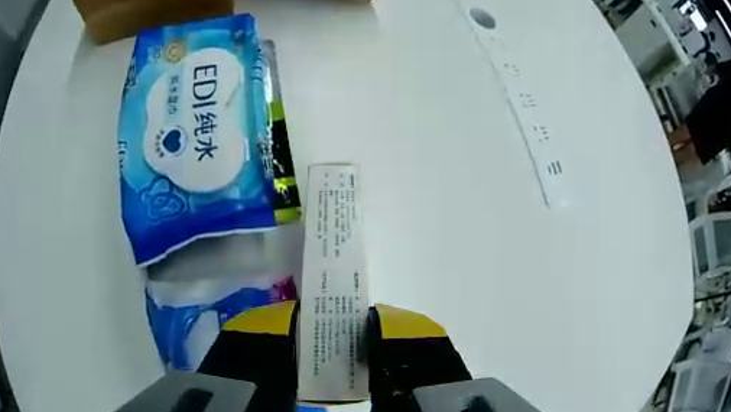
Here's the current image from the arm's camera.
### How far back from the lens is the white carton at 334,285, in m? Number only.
0.115

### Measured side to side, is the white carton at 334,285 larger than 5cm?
Nope

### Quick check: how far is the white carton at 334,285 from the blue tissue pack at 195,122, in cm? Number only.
13.9

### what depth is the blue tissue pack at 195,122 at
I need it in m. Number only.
0.188

